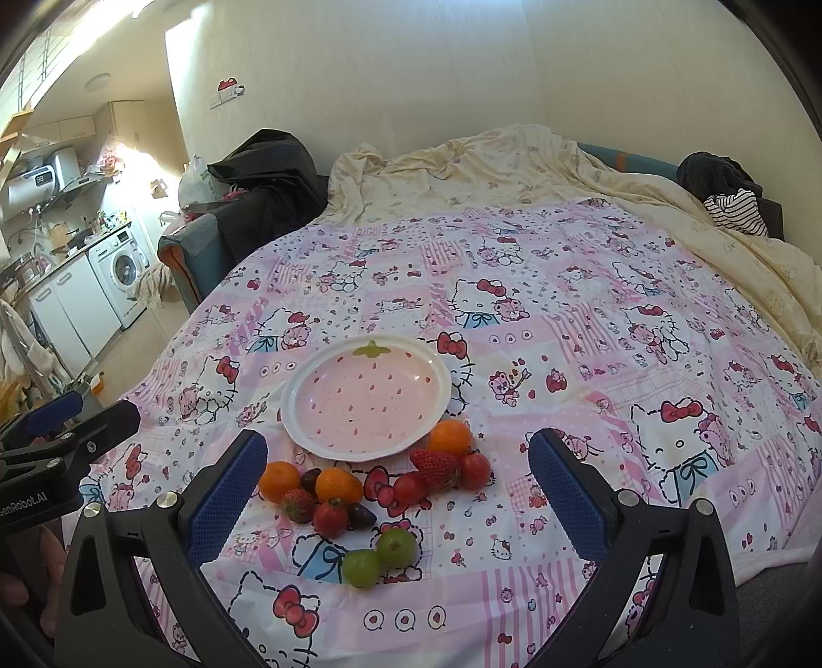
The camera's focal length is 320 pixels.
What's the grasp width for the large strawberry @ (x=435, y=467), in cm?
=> 3.6 centimeters
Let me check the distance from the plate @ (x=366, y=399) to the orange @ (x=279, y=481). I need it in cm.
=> 15.2 centimeters
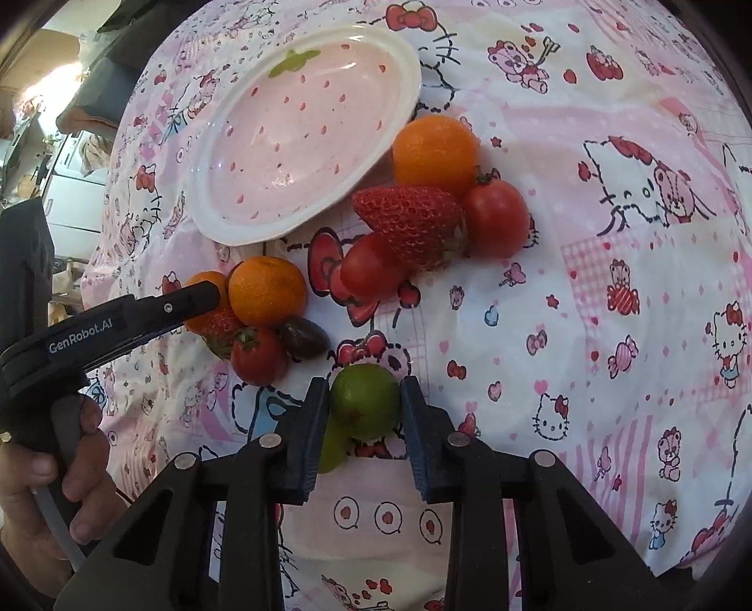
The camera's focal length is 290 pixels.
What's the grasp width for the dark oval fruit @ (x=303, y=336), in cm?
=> 2.0 centimeters
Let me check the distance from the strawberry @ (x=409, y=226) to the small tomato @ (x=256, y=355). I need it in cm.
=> 9.1 centimeters
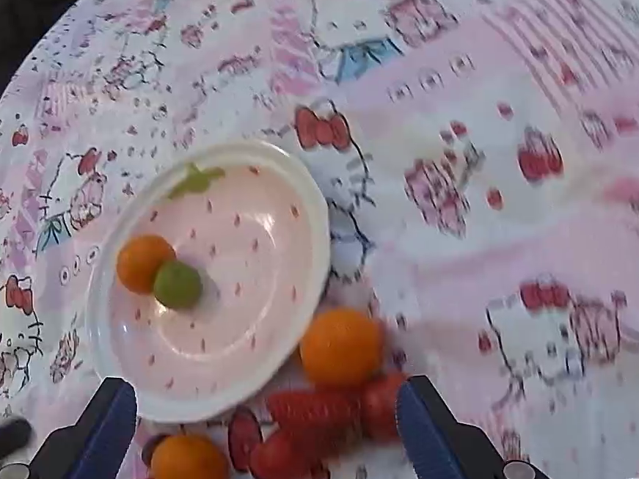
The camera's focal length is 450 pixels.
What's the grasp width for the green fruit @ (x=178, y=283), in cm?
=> 3.4 centimeters
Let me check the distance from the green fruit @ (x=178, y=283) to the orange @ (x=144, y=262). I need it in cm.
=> 3.1 centimeters
